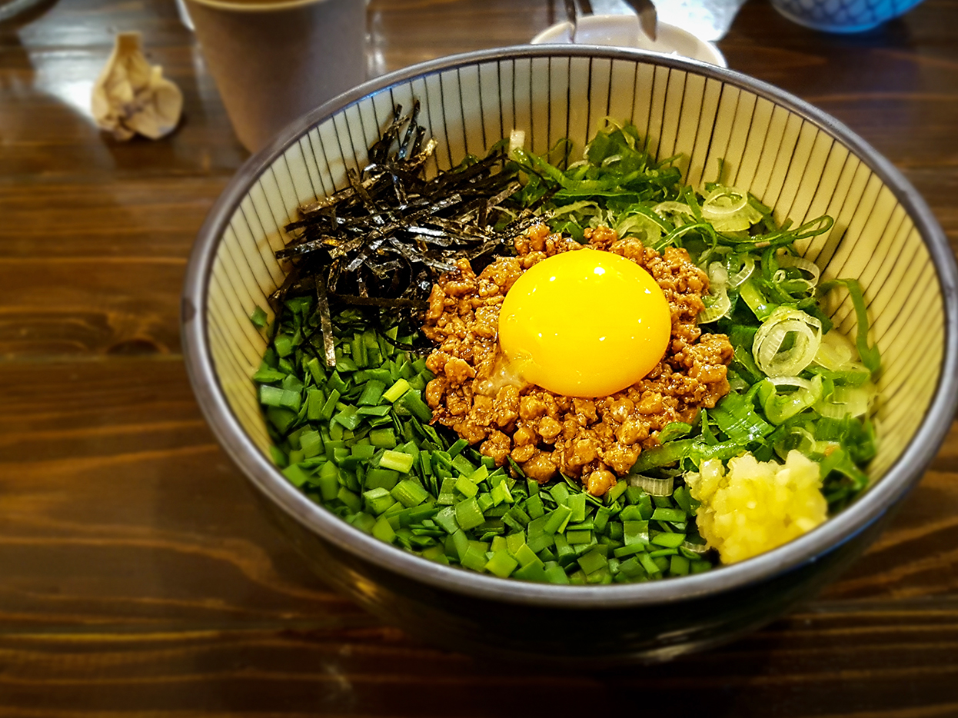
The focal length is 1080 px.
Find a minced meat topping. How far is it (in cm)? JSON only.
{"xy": [544, 411], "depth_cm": 29.9}
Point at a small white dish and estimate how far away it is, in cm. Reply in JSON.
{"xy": [633, 37], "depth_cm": 39.5}
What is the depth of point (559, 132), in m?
0.344
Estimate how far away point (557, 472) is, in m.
0.291
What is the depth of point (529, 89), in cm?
33.1
